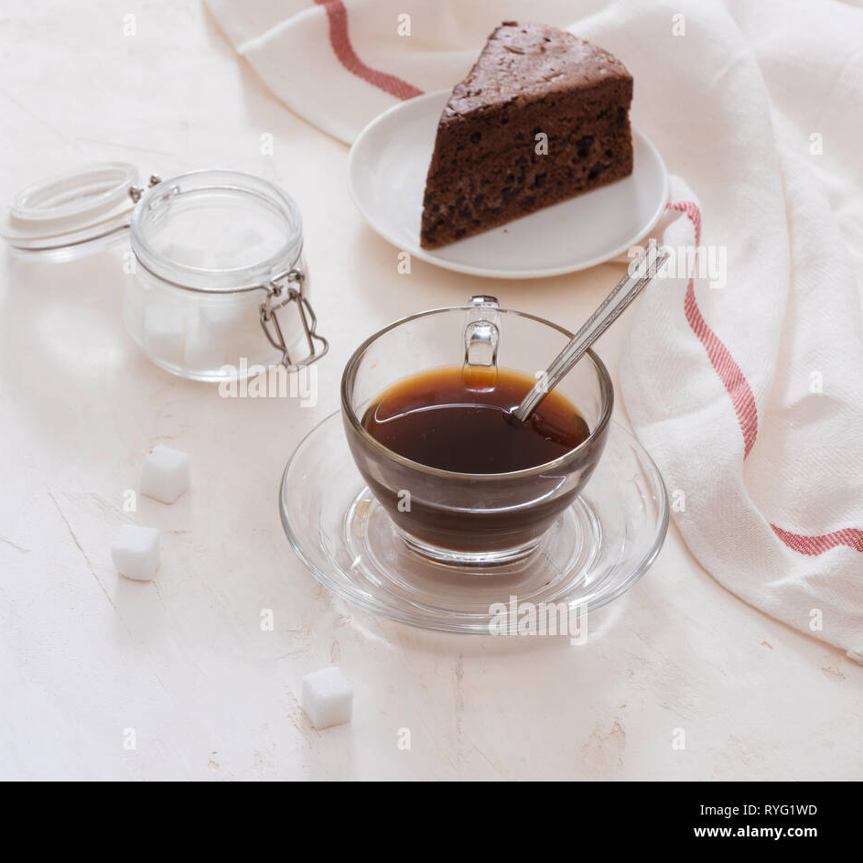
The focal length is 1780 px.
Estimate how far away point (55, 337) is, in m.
0.737
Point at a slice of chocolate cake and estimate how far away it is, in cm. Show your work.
Pixel: (525, 133)
Opposite edges: (421, 232), (611, 54)
Apparent size = √((611 − 421)² + (232 − 54)²) = 260 px
Physical size ≈ 11.5 cm
Distance = focal length × physical size / apparent size = 1780 × 11.5 / 260 = 78.7 cm
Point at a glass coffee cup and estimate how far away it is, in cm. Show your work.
Pixel: (455, 495)
Opposite edges: (453, 307), (490, 569)
Apparent size = √((490 − 453)² + (569 − 307)²) = 265 px
Physical size ≈ 9.1 cm
Distance = focal length × physical size / apparent size = 1780 × 9.1 / 265 = 61.1 cm
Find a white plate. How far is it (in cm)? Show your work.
Pixel: (511, 241)
Opposite edges: (351, 174), (647, 233)
Apparent size = √((647 − 351)² + (233 − 174)²) = 302 px
Physical size ≈ 13.3 cm
Distance = focal length × physical size / apparent size = 1780 × 13.3 / 302 = 78.4 cm
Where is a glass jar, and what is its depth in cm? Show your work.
Pixel: (186, 264)
Opposite edges: (26, 189), (327, 344)
Apparent size = √((327 − 26)² + (344 − 189)²) = 339 px
Physical size ≈ 13.7 cm
Distance = focal length × physical size / apparent size = 1780 × 13.7 / 339 = 71.9 cm
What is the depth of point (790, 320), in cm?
71.9
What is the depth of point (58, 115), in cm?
86.3
